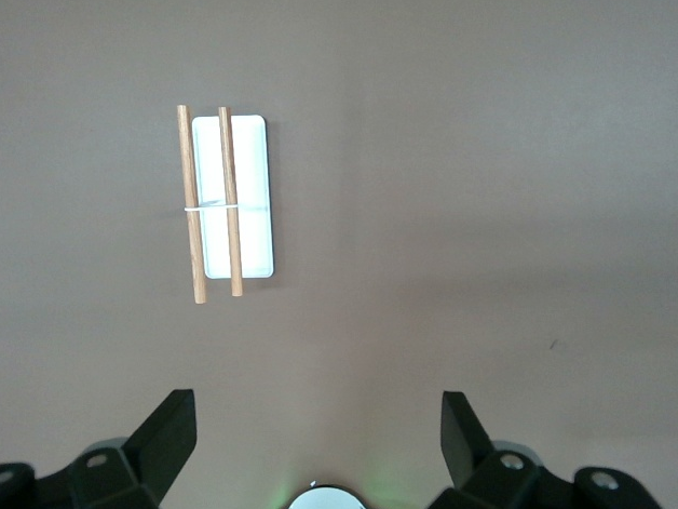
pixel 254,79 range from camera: 60.8 cm
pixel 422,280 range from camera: 65.4 cm
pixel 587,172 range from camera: 61.9 cm
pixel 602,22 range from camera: 58.2 cm
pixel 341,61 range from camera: 60.1 cm
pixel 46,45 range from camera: 60.8 cm
